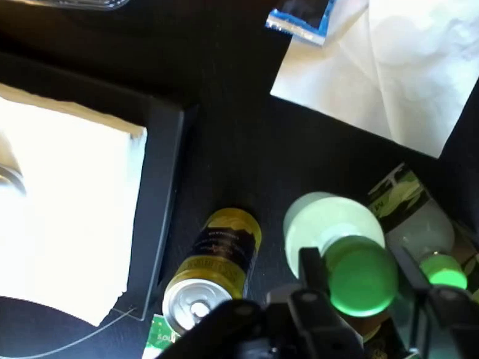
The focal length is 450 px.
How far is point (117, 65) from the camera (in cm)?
40.6
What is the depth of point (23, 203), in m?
0.350
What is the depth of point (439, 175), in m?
0.416
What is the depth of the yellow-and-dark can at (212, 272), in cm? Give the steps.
True size ≈ 5.0 cm
Edge pixels: (188, 257), (243, 291)
Size in pixels = sqrt((243 - 188)^2 + (291 - 257)^2) = 65 px
Depth = focal length * true size / size in pixels = 450 * 5.0 / 65 = 34.6 cm
